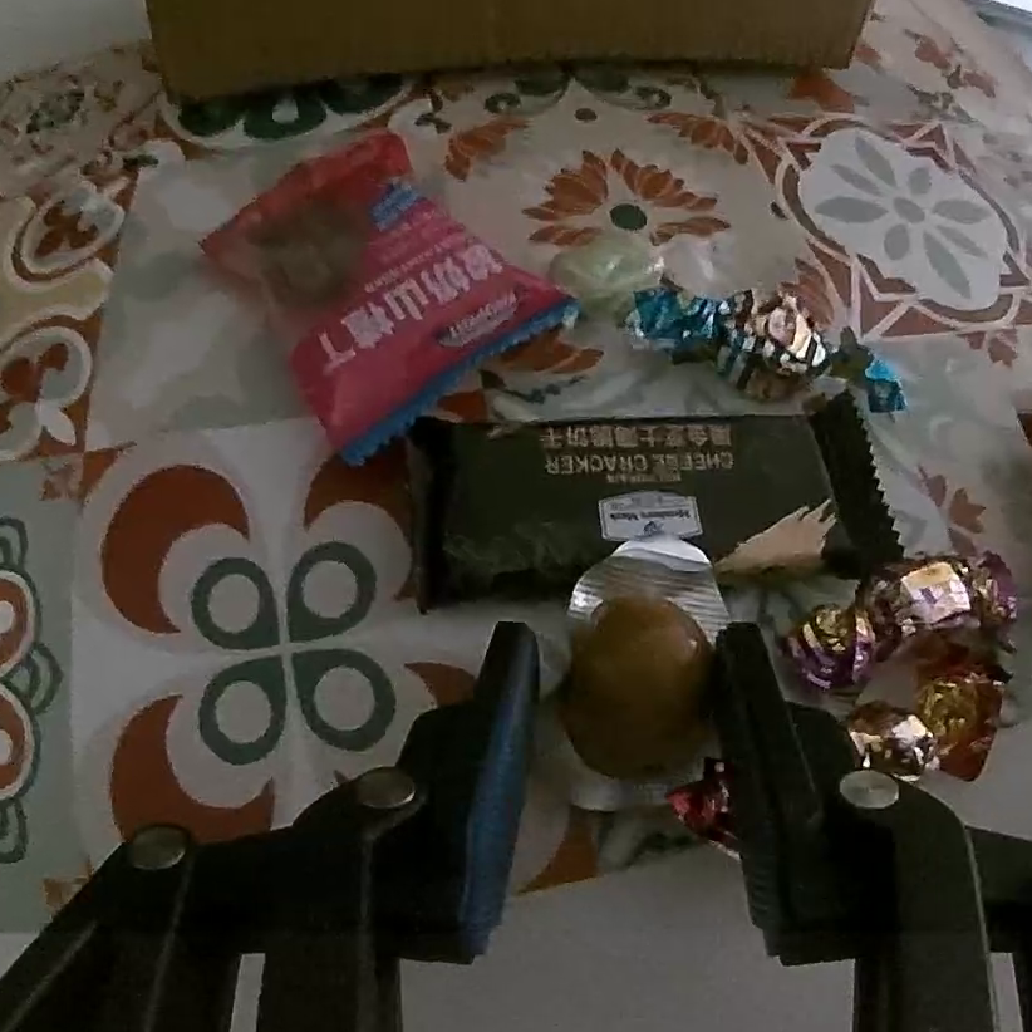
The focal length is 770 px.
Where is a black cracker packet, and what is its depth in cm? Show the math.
Location: (511, 506)
Edges: (415, 514), (877, 480)
Size in pixels = √((877 − 415)² + (514 − 480)²) = 463 px
Actual size ≈ 8.9 cm
Depth = focal length × actual size / size in pixels = 770 × 8.9 / 463 = 14.8 cm
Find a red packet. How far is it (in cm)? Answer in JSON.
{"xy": [393, 301], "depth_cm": 14.7}
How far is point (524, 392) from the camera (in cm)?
16.1
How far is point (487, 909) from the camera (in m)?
0.069
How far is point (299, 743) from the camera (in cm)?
11.7
